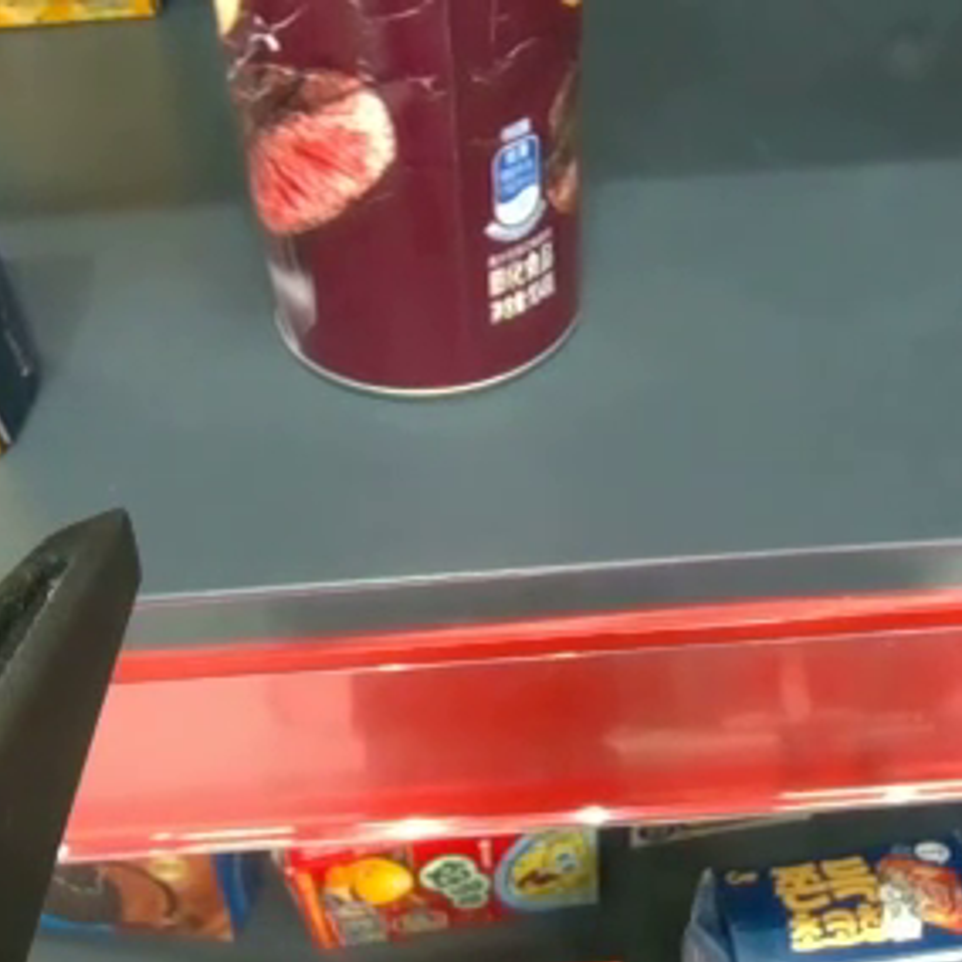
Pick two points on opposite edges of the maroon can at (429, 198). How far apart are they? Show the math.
Actual size ≈ 6.4 cm
Opposite edges: (252, 198), (580, 198)
Apparent size = 580 − 252 = 328 px
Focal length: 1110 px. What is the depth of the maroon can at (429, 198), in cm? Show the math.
Depth = focal length × actual size / apparent size = 1110 × 6.4 / 328 = 21.7 cm
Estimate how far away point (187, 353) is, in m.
0.24
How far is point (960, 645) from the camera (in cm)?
20.3
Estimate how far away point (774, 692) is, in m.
0.21
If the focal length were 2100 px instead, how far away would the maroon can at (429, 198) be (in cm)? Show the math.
Depth = focal length × actual size / apparent size = 2100 × 6.4 / 328 = 41.0 cm
